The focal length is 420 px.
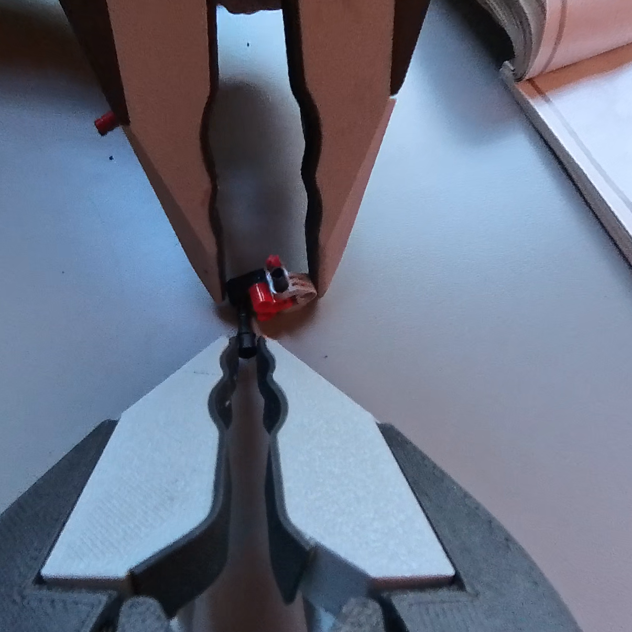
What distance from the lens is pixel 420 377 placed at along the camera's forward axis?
0.518 ft

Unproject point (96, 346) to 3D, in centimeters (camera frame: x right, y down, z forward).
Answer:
(-8.7, 1.3, 15.5)

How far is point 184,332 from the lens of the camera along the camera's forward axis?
0.160 meters

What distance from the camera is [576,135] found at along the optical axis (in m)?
0.200

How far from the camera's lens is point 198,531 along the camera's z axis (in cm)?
6.3

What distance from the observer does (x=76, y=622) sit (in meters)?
0.047

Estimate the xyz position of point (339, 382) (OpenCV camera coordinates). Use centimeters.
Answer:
(0.8, 2.6, 15.5)

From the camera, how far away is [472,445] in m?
0.149

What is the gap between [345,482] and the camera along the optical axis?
0.257 feet

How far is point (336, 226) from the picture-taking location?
0.482 ft

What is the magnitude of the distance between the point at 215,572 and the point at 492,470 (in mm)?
109

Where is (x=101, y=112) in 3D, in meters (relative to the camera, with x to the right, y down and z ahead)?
(-0.103, -0.094, 0.203)

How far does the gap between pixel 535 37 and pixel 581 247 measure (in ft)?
0.272

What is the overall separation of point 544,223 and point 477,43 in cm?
9.5

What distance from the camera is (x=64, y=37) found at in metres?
0.222

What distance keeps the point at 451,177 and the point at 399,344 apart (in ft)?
0.250
